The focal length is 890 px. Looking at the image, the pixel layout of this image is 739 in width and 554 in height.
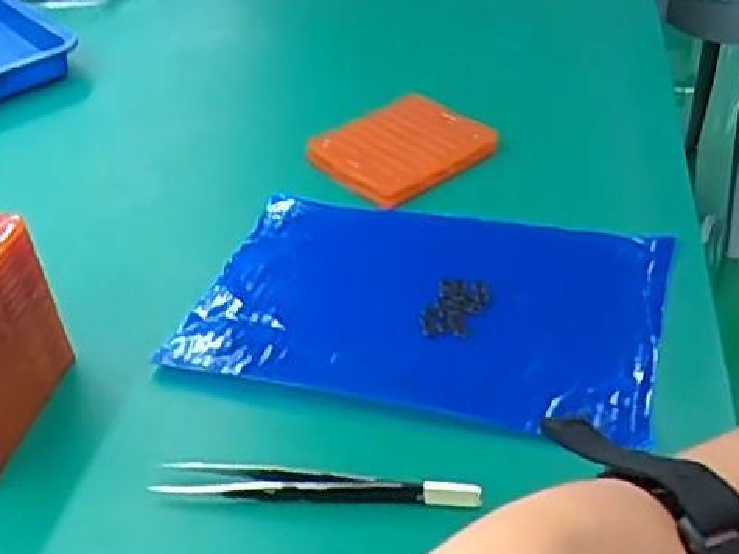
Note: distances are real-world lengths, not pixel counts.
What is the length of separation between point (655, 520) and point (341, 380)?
0.19 m

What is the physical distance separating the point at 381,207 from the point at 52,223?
0.693 feet

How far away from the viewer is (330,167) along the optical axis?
1.760 ft

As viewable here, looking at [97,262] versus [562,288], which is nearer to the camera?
[562,288]

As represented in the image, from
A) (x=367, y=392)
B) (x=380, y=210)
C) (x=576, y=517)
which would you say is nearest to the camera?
(x=576, y=517)

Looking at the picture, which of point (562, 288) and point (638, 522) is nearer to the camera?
point (638, 522)

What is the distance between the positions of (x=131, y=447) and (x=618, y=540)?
0.24 meters

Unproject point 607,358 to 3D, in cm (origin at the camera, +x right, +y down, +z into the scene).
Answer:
(10.7, 3.7, 39.4)

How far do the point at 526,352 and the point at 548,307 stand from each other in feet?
0.11

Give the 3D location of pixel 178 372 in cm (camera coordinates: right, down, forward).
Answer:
(-8.8, 4.4, 41.5)

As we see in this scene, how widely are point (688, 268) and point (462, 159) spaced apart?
5.97 inches

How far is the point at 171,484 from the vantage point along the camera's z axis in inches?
14.18

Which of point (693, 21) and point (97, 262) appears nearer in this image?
point (97, 262)

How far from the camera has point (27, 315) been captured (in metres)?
0.39

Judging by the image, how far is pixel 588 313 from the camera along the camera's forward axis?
417mm

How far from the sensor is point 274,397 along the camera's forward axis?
1.290 ft

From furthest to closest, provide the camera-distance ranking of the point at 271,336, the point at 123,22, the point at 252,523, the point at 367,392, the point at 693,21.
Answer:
the point at 693,21 > the point at 123,22 > the point at 271,336 > the point at 367,392 > the point at 252,523

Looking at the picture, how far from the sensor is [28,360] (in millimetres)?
395

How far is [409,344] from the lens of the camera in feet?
1.36

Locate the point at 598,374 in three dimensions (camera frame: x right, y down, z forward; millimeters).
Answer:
(100, 43, 387)

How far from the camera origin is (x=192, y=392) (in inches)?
15.95

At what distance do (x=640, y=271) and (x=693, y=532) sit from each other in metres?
0.23

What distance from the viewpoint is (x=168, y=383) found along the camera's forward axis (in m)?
0.41
